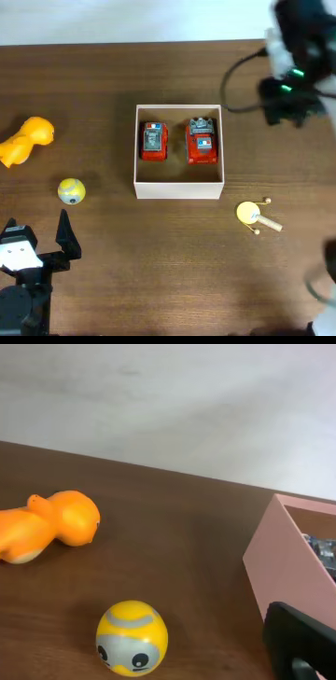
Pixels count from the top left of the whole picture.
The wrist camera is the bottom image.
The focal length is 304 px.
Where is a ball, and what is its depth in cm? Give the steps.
Position in the image: (131, 638)
Endpoints: (96, 638), (167, 638)
Size in pixels = 167 − 96 = 71 px
True size ≈ 5.7 cm
Distance = focal length × true size ÷ size in pixels = 304 × 5.7 ÷ 71 = 24.4 cm
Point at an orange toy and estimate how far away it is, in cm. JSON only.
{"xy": [34, 526], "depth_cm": 31.8}
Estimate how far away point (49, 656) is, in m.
0.252
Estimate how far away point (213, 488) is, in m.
0.585
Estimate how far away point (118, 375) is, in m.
0.547
